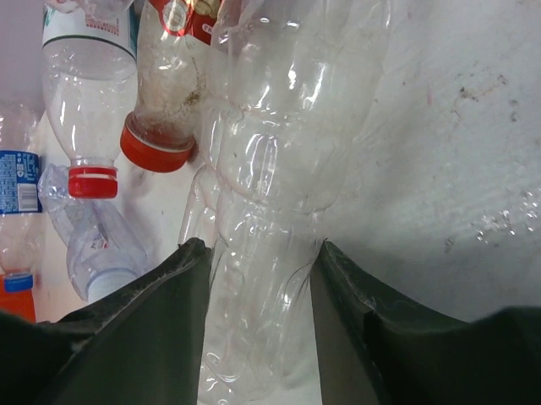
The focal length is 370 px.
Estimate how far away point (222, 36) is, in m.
0.14
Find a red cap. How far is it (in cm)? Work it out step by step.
Location: (93, 179)
Edges: (92, 166), (92, 197)
Apparent span = 197 − 166 = 31 px
True span ≈ 2.1 cm
Distance = focal length × true span ÷ apparent span = 370 × 2.1 ÷ 31 = 25.1 cm
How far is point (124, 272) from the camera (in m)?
0.23
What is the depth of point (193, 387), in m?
0.11
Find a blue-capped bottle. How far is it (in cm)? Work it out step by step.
Location: (13, 143)
Edges: (11, 103), (17, 291)
Apparent span = √((17 − 11)² + (291 − 103)²) = 188 px
True span ≈ 23.1 cm
Distance = focal length × true span ÷ apparent span = 370 × 23.1 ÷ 188 = 45.5 cm
